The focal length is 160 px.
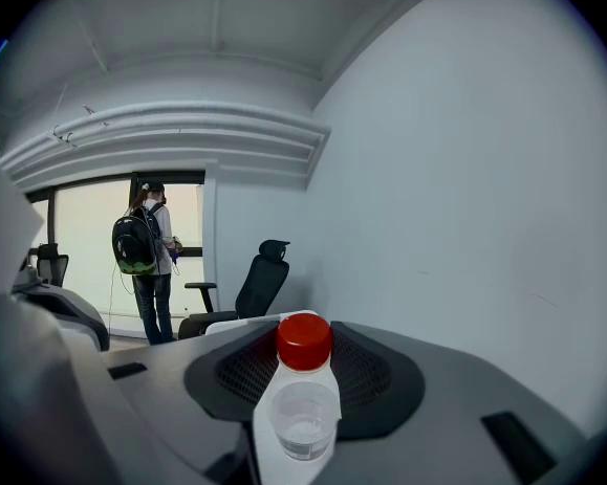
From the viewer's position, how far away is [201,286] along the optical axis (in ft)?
3.474

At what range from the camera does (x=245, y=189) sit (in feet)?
4.712

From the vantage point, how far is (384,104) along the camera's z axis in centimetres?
66.0

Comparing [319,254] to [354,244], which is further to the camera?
[319,254]

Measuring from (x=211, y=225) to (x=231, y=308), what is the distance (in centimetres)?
87.2

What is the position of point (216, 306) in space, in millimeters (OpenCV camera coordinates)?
(-914, 669, 1491)

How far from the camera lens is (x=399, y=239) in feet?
2.177

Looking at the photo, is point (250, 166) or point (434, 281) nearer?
point (434, 281)

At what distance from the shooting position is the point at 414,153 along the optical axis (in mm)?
559

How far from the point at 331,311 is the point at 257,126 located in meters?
1.586

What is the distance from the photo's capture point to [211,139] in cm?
120.9

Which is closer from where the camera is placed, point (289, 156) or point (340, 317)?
point (340, 317)

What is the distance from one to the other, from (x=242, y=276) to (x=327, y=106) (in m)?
1.833

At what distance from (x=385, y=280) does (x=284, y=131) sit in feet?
4.377

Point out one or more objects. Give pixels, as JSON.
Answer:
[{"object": "red cap", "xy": [305, 342]}, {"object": "clear bottle", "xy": [301, 415]}]

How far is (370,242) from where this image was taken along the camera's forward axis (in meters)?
0.833

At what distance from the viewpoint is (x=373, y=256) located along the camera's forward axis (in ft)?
2.665

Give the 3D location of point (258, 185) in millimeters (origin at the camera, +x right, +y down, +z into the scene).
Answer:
(-440, -549, 1470)
